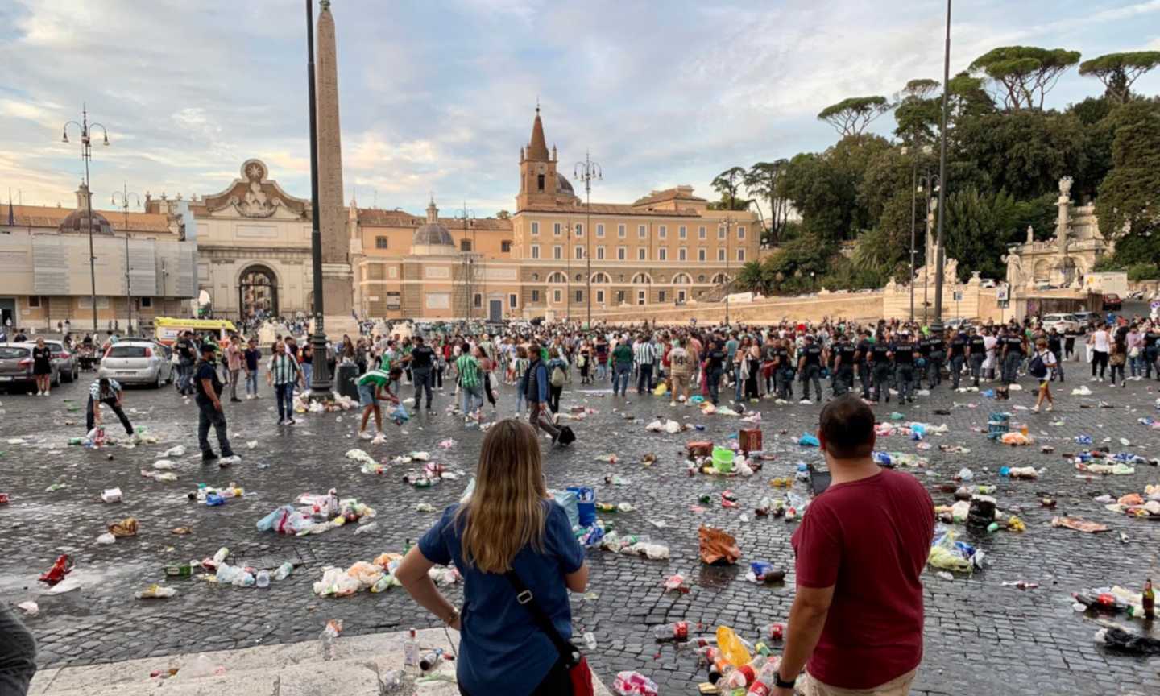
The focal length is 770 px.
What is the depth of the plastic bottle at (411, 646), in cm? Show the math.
Opposite edges: (412, 628), (412, 667)
Actual size ≈ 19.1 cm
Size in the image = 667 - 628 = 39 px
Depth = focal length · actual size / size in the image = 770 · 19.1 / 39 = 377.1 cm
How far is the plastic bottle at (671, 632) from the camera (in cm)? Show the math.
Opposite edges: (652, 632), (690, 630)
Actual size ≈ 22.8 cm
Size in the image = √((690 - 652)² + (632 - 630)²) = 38 px
Depth = focal length · actual size / size in the image = 770 · 22.8 / 38 = 462.0 cm
